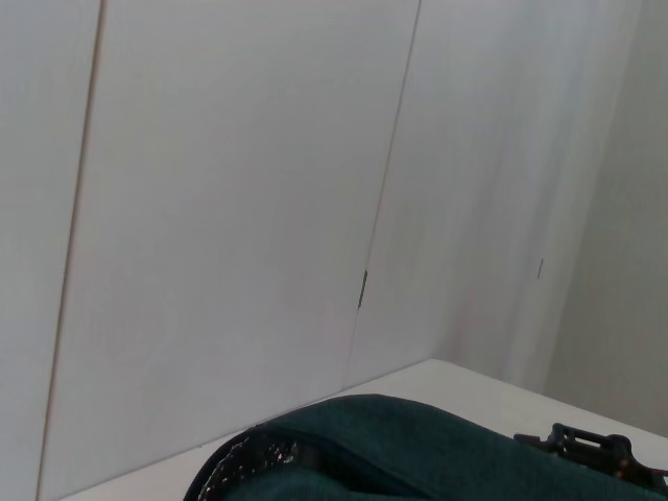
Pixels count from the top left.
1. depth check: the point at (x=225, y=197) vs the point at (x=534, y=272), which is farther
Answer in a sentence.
It would be the point at (x=534, y=272).
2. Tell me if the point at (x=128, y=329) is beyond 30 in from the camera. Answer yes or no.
No
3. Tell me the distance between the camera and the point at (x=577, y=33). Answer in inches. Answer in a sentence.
It's 46.0 in away.
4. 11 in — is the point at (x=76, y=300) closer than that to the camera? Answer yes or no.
No
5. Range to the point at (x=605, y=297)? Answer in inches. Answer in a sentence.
It's 66.9 in away.
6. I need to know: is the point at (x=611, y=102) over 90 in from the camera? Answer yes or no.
No
